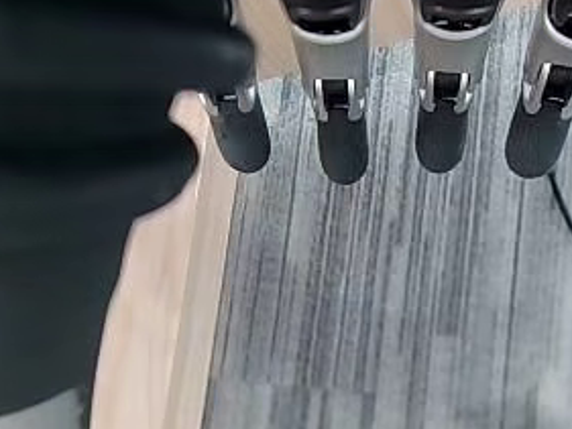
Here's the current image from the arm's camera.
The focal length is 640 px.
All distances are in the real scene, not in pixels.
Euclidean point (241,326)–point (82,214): 68.7cm.
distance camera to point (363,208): 71.7cm.
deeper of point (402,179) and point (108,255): Point (402,179).
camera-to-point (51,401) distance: 7.0cm.
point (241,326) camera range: 73.7cm.
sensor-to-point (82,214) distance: 6.3cm.
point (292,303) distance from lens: 71.8cm.
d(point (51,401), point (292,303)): 65.4cm.
